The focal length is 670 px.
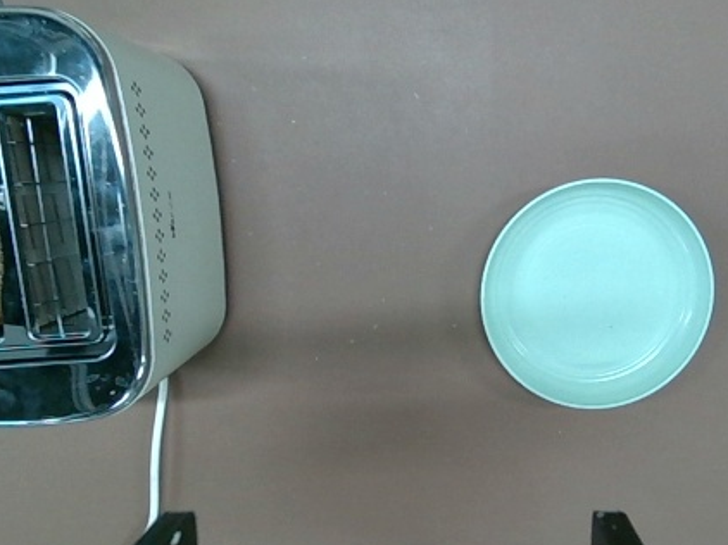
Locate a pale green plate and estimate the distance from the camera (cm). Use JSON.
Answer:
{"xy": [597, 292], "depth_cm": 56.3}

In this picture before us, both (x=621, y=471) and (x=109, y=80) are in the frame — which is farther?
(x=621, y=471)

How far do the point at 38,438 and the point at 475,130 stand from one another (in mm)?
477

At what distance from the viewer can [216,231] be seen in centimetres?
56.6

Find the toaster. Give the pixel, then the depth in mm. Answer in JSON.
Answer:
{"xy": [166, 212], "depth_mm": 457}

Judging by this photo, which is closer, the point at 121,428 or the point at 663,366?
the point at 663,366

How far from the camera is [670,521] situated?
59.0 centimetres

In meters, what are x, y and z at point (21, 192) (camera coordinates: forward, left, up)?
(0.426, 0.204, 0.048)

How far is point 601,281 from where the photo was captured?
0.561m

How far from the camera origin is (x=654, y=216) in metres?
0.542

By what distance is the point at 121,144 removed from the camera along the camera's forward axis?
16.18 inches

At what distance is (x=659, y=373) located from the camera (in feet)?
1.832

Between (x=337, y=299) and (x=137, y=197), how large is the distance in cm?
21.8

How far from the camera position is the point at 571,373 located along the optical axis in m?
0.573

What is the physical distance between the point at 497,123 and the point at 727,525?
1.399 ft

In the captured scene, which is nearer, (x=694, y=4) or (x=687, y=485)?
(x=694, y=4)

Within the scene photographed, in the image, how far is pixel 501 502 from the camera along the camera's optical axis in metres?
0.603

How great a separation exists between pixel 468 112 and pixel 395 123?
0.203 feet

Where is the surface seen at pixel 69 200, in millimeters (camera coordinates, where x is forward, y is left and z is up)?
(442, 183, 45)
